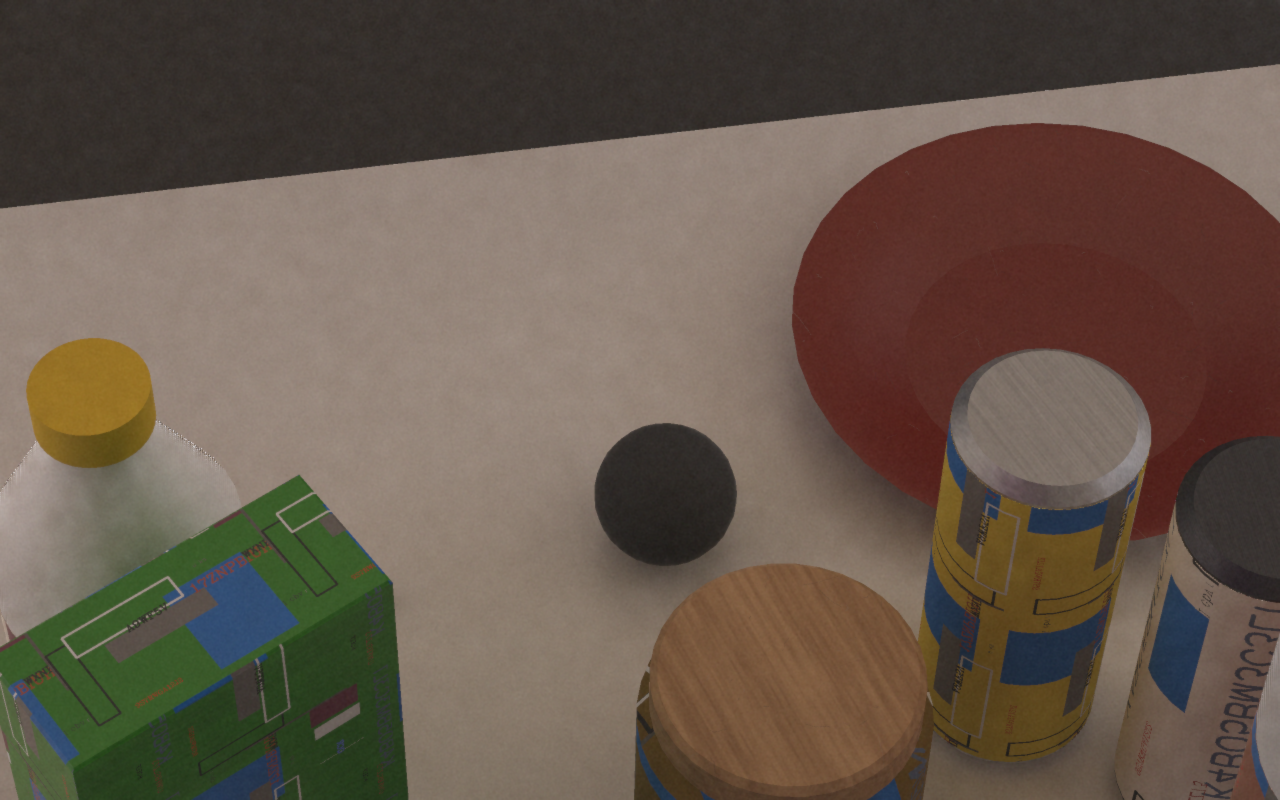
In three-dimensional space, how far apart are the jar seen at <784, 694> and the can seen at <1029, 550> in mm? Just the number.
Answer: 76
In this picture, how far from the camera is the can seen at <1029, 550> in mm? Just the number.
Answer: 893
Estimate the distance that separates the ball seen at <665, 494> and the plate seen at <1037, 275>. Use mm. Just the number.
Answer: 170
If I'm looking through this camera, how far away is the plate seen at <1037, 275> in mm? Just the number.
Answer: 1089
At what distance from the camera does the ball seen at <665, 494> appear in mm? Just the number.
Answer: 990
